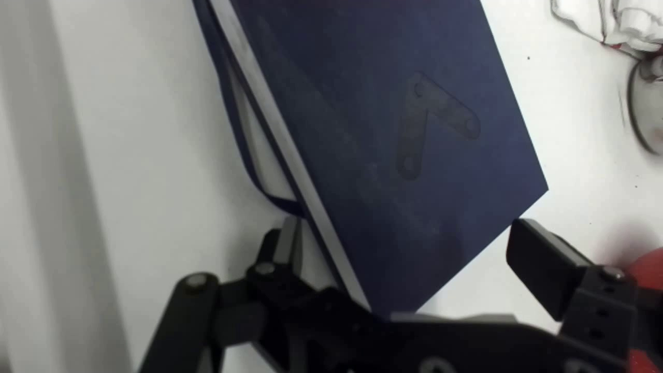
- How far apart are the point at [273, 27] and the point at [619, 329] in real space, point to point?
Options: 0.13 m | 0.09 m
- 0.13 m
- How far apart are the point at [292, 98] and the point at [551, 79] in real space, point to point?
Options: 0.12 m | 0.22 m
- 0.22 m
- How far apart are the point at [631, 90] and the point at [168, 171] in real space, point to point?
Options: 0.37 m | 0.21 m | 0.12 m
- 0.37 m
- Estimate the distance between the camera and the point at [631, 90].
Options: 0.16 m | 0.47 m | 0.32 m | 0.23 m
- 0.32 m
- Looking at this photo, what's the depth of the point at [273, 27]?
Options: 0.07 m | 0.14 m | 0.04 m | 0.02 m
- 0.14 m
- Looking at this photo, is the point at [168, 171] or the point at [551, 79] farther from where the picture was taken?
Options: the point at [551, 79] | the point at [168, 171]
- the point at [551, 79]
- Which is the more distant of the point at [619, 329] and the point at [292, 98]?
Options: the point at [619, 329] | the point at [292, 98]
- the point at [292, 98]
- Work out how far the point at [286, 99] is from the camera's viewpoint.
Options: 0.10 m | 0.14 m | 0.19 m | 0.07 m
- 0.14 m
